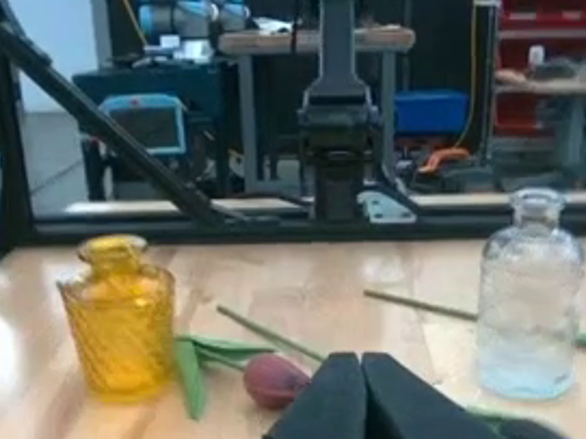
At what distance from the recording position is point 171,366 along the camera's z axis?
47.1cm

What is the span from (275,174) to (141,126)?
2.376 ft

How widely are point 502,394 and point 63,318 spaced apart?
35.6 cm

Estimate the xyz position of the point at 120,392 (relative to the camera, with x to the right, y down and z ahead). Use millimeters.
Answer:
(-112, 112, 447)

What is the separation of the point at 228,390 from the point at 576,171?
2309 mm

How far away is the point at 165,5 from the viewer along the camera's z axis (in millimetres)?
2663

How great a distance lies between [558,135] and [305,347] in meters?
3.103

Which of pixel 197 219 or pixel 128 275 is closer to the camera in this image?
pixel 128 275

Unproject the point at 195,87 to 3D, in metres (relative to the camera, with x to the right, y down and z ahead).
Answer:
(-0.368, -0.493, 2.671)

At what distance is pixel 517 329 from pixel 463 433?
0.378 m

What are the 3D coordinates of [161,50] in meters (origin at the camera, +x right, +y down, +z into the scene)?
(-0.518, -0.656, 2.779)

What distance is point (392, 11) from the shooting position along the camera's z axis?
4312 mm

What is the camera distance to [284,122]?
3.223 m

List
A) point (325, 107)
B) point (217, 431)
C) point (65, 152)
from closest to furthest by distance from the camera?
point (217, 431) → point (325, 107) → point (65, 152)

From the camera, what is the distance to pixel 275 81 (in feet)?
9.964

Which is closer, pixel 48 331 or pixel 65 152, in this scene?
pixel 48 331

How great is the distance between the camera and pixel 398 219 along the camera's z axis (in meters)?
0.753

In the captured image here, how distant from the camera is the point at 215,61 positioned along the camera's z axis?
2.684m

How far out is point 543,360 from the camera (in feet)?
1.413

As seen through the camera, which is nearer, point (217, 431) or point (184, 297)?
point (217, 431)

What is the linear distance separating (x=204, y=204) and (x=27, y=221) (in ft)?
0.646

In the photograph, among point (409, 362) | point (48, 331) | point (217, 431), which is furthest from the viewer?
point (48, 331)

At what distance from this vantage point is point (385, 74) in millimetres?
2812
